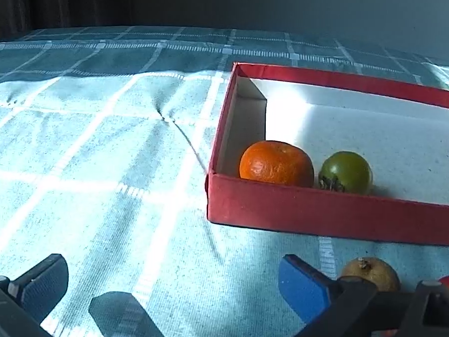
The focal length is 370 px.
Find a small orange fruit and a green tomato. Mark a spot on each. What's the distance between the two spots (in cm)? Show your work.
Small orange fruit: at (271, 161), depth ~ 20.3 cm
Green tomato: at (343, 173), depth ~ 19.9 cm
Gap in the image plane ~ 4.4 cm
Depth gap = 20.3 - 19.9 = 0.4 cm
Straight-line distance = sqrt(gap in the image plane**2 + depth gap**2) = sqrt(4.4**2 + 0.4**2) = 4.4 cm
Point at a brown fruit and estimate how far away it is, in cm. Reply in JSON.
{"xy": [368, 267], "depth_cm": 14.8}
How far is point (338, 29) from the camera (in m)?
1.03
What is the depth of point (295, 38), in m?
0.57
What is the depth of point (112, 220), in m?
0.21
